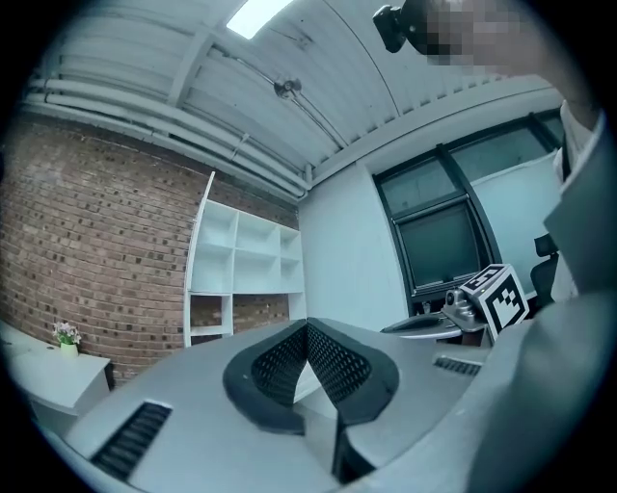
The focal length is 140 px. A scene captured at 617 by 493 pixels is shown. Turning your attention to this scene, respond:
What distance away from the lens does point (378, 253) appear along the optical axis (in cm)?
129.6

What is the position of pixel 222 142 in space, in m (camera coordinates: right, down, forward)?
(-0.869, -1.028, 1.138)

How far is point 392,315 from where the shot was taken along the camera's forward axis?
1091mm

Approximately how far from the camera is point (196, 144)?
3.408ft

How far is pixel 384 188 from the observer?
1759 millimetres

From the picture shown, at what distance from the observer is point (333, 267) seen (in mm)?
1588

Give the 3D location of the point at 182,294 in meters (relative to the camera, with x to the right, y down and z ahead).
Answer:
(-0.961, 0.366, 0.866)

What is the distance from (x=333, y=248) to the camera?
1636mm

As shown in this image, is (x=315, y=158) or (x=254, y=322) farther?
(x=315, y=158)

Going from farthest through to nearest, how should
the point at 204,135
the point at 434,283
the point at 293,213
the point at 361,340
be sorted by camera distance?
the point at 293,213 → the point at 434,283 → the point at 204,135 → the point at 361,340

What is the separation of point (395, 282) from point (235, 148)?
77.22 inches

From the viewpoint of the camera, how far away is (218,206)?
0.995 meters

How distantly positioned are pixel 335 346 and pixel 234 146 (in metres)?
1.719

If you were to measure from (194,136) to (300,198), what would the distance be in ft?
4.735

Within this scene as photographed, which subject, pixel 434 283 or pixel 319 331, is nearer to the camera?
pixel 319 331

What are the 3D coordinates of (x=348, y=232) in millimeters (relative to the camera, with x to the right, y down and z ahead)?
(423, -148, 1550)

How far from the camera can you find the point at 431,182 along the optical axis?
4.481 ft

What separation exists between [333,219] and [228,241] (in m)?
1.172

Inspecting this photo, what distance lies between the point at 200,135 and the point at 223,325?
1.680 meters

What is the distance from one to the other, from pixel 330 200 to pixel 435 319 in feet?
5.905

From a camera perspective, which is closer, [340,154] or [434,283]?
[434,283]

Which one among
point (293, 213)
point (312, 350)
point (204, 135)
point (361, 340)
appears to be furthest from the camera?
point (293, 213)

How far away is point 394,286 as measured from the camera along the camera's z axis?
3.728 ft
